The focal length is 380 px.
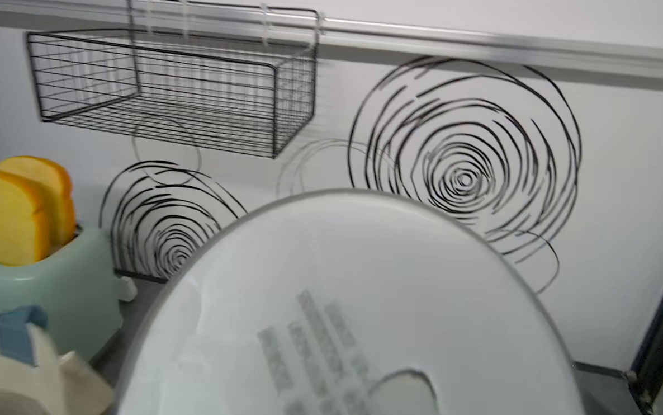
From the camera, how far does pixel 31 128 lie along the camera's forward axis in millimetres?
678

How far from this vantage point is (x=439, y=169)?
530 mm

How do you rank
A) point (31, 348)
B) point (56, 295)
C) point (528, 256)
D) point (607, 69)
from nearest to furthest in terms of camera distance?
point (31, 348), point (607, 69), point (56, 295), point (528, 256)

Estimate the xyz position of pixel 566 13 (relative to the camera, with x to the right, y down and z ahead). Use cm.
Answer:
(26.9, -20.7, 39.5)

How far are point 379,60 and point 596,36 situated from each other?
25.5 centimetres

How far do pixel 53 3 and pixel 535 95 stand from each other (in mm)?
667

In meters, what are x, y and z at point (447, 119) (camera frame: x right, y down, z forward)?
(0.159, -0.113, 0.496)

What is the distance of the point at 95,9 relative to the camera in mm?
503

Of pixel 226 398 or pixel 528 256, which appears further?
pixel 528 256

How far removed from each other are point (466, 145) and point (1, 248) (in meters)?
0.575

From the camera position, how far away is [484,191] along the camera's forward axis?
0.525 meters

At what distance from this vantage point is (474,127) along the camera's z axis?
0.491m

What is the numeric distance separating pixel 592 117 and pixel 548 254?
0.629 ft

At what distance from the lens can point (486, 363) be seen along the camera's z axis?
0.210ft

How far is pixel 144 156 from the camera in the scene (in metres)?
0.648

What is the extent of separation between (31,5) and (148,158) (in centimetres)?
25.4

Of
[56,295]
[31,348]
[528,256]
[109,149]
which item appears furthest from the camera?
[109,149]

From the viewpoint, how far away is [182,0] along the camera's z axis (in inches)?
18.47

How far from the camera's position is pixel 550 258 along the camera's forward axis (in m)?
0.539

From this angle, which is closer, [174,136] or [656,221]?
[656,221]

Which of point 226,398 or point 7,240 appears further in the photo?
point 7,240

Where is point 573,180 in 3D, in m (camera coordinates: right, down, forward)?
(0.326, -0.035, 0.487)

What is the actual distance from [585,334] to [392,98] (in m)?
0.443
